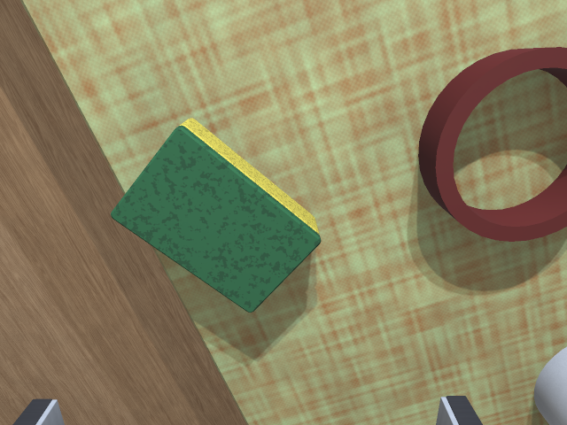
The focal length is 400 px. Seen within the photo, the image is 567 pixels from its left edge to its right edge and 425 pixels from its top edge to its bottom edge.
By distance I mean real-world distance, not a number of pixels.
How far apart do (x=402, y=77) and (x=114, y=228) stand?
1.111 m

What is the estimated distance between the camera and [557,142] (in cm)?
21.2

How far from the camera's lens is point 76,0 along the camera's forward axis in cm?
18.2

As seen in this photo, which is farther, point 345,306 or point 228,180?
point 345,306

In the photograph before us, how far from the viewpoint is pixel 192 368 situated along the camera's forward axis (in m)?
1.349

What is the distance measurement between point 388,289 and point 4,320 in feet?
4.647

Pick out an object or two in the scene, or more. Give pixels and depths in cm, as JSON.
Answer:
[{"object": "sponge", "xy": [218, 217], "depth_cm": 18.9}]

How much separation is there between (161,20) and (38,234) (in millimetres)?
1179

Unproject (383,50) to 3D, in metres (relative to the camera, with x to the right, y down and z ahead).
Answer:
(0.048, -0.079, 0.193)

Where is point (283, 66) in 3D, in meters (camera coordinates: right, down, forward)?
(0.000, -0.071, 0.195)

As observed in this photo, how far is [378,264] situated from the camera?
0.236m

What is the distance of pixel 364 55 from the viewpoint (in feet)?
0.637

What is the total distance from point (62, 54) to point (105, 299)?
119.5 cm

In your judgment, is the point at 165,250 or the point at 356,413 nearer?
the point at 165,250

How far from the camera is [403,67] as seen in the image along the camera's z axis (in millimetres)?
197

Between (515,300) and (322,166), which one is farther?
(515,300)

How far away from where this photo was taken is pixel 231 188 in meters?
0.184

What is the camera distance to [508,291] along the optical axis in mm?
245
